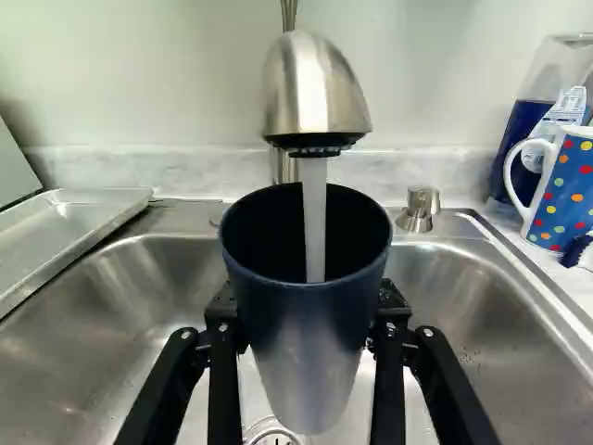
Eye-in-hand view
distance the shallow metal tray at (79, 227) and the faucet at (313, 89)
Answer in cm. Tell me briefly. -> roughly 45.8 centimeters
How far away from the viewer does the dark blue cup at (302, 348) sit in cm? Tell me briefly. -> Around 8.9 centimeters.
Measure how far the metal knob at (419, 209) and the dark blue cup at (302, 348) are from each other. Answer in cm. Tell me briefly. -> Roughly 30.3 centimeters in a straight line.
